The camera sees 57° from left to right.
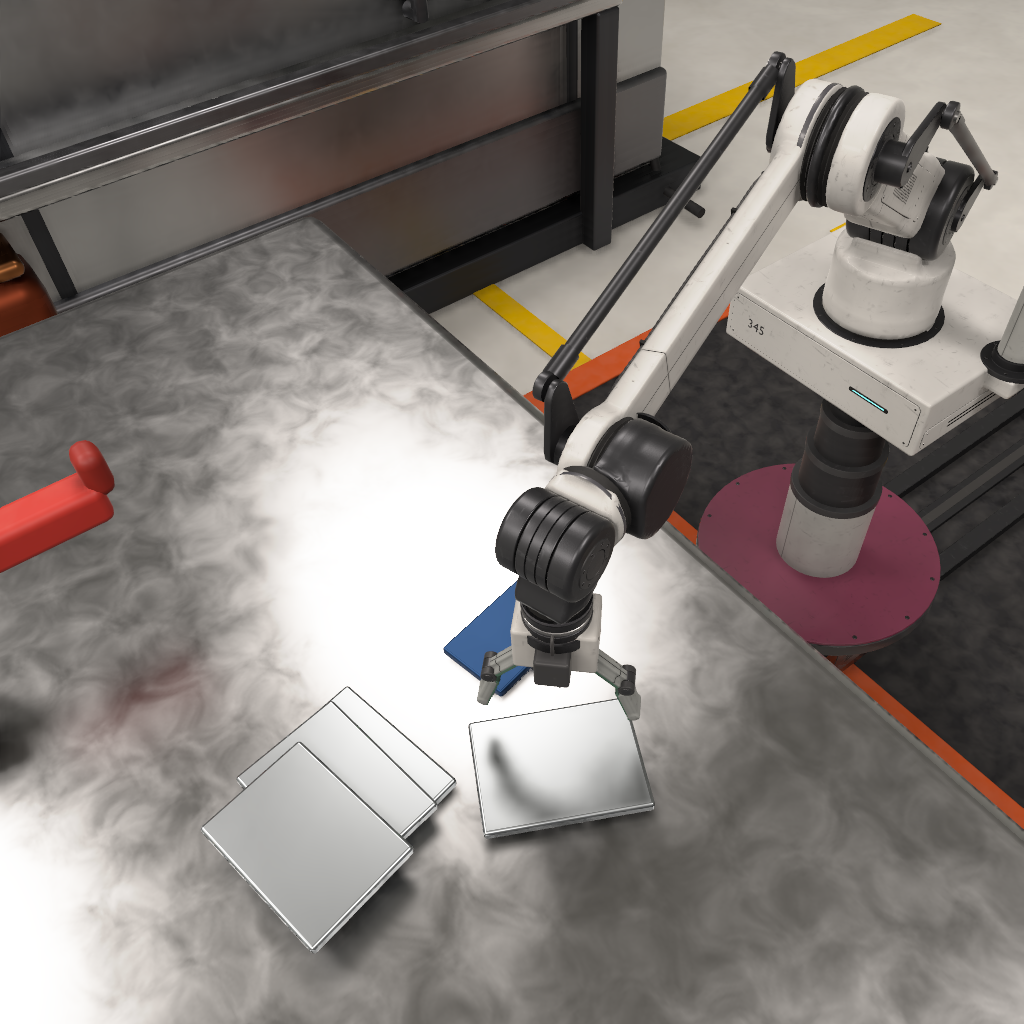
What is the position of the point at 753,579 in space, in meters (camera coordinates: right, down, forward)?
(0.474, 0.132, 1.843)

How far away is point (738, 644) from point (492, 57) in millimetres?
2097

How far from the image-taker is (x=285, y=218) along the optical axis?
2473 millimetres

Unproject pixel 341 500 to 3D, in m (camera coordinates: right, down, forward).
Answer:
(-0.223, -0.015, 1.227)

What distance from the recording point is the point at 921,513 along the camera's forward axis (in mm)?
2239

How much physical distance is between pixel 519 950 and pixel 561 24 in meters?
2.35

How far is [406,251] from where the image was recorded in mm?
2764

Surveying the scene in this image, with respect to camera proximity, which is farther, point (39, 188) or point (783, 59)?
point (39, 188)

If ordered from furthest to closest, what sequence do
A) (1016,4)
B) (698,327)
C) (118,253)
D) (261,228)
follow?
(1016,4) → (261,228) → (118,253) → (698,327)

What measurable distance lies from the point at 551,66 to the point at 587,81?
115 millimetres

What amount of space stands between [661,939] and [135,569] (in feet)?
2.46

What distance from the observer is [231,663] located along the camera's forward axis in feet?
3.50

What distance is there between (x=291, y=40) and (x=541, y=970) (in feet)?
7.02

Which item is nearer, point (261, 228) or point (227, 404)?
point (227, 404)

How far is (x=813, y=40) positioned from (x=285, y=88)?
2912mm

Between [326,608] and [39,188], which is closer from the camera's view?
[326,608]

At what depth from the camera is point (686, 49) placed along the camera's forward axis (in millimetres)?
4097

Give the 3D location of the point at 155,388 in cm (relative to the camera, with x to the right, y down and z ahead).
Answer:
(-53.1, -18.4, 139.8)

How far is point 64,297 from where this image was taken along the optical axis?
2.27m

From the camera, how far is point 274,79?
2.12 meters

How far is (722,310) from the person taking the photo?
89.7 cm

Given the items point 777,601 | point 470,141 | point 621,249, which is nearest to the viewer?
point 777,601

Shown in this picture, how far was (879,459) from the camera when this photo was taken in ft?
5.40
